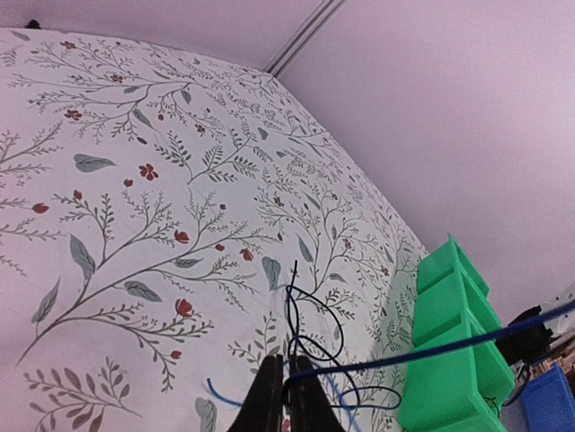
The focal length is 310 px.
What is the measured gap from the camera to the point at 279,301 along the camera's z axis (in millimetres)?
228

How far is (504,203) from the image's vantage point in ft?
1.793

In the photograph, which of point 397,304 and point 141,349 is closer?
point 141,349

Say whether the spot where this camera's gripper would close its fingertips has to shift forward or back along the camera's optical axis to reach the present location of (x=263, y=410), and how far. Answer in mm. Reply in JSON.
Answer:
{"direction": "back", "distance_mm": 32}

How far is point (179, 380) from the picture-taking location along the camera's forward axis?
13.7 centimetres

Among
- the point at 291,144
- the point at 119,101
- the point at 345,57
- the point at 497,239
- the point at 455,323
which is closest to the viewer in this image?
the point at 119,101

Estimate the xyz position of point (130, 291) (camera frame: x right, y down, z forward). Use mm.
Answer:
(-86, 44, 152)

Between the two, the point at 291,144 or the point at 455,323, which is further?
the point at 291,144

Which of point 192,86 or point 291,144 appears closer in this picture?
point 192,86

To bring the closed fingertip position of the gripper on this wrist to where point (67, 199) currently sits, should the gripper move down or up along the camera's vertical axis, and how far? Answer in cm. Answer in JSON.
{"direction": "up", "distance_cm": 5.9}

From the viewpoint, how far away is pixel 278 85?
0.643 metres

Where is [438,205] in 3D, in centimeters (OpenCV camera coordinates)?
(34.0, -1.4, 61.8)

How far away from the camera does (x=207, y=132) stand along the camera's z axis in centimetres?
31.4

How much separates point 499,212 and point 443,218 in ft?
0.437

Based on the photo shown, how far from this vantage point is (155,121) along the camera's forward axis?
0.867 ft

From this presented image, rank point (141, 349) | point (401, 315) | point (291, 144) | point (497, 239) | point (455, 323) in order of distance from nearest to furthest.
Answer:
point (141, 349), point (455, 323), point (401, 315), point (291, 144), point (497, 239)

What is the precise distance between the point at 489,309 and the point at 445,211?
0.966 feet

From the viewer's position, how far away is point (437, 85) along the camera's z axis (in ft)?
1.841

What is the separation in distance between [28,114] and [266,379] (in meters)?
0.233

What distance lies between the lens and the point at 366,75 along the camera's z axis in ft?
2.062

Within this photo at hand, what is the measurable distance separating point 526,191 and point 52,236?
0.752 m

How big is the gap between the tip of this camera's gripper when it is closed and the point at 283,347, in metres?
0.114

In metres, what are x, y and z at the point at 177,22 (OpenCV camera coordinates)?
(-0.168, -0.296, 0.400)

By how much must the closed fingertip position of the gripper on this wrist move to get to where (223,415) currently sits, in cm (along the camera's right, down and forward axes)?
(-3.4, 5.8, 4.5)

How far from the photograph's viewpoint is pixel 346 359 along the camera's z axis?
0.760ft

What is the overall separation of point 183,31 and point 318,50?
0.354m

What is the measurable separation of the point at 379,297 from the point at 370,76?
50.2cm
